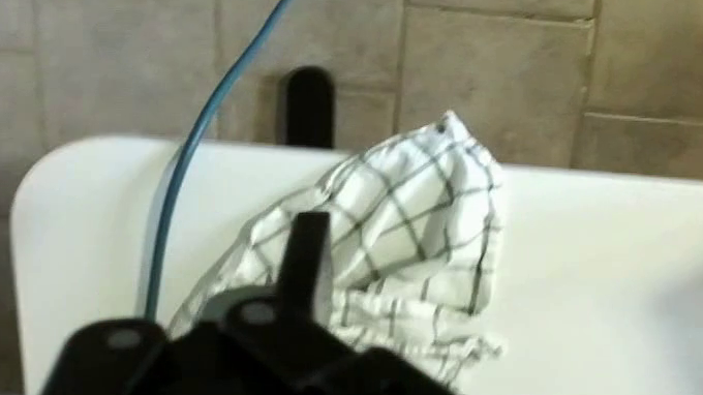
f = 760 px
Of the point at <17, 71> and the point at <164, 303>, the more remote from the camera is the point at <17, 71>.
The scene depth at the point at <459, 273> is twenty-two inches.
A straight line from the point at <516, 255> to the point at <567, 202> would be two inches long.
The estimated depth of the point at <173, 95> from the camera is fifty-two inches.
From the look of it, the point at <491, 63> is forty-nine inches from the camera.
The estimated distance from the point at <173, 95> to the point at <17, 71> is eleven inches.
